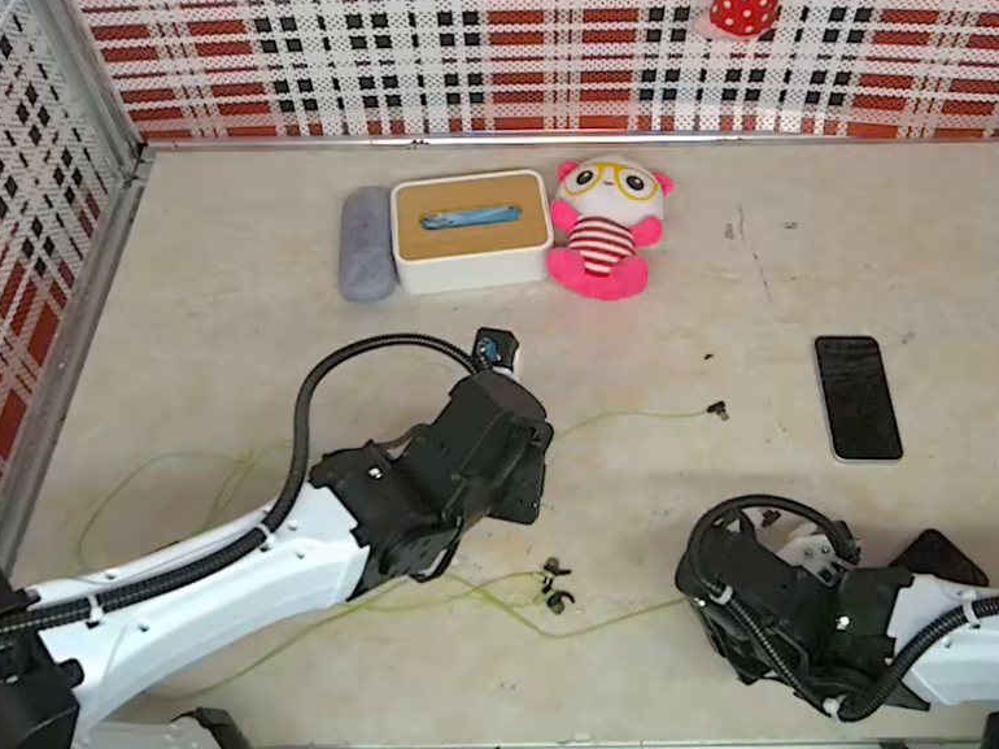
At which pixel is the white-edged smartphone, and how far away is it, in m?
(841, 360), 0.994 m
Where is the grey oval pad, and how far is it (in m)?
(369, 271), 1.070 m
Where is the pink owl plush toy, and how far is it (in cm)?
(610, 209), 108.1 cm
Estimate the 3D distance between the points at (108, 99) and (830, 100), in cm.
92.3
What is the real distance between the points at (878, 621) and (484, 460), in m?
0.27
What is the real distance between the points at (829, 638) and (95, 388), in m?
0.78
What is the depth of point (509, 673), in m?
0.83
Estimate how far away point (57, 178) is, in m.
1.12
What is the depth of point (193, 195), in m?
1.20
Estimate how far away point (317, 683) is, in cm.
82.9
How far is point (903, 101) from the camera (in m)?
1.25
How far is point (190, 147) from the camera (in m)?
1.28
